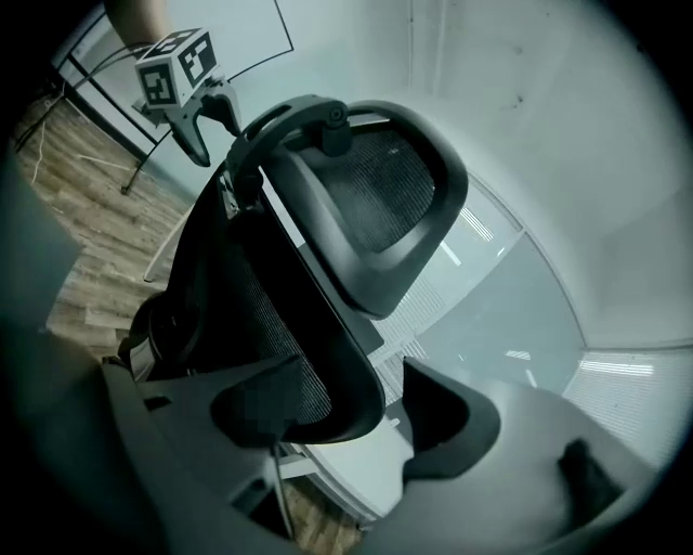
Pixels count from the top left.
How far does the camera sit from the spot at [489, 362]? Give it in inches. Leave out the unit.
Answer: 30
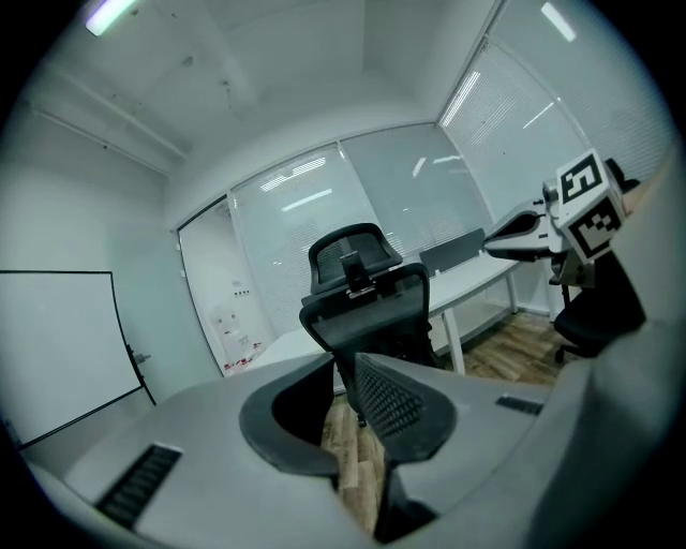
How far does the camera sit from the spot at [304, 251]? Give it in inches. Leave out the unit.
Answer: 58
